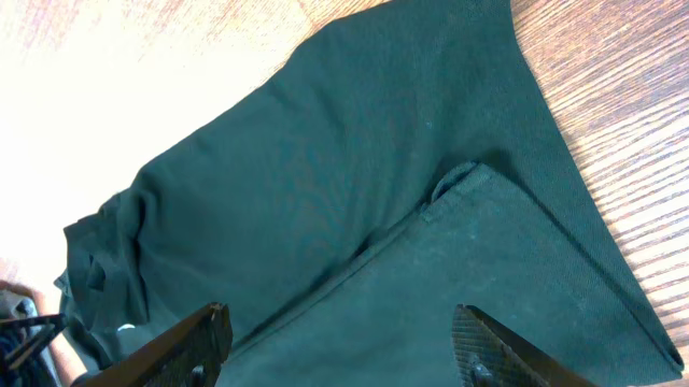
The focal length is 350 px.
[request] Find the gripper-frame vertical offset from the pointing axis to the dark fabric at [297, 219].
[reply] 6.2 cm down
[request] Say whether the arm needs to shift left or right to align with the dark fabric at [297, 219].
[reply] left
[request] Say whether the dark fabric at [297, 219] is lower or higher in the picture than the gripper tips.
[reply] higher
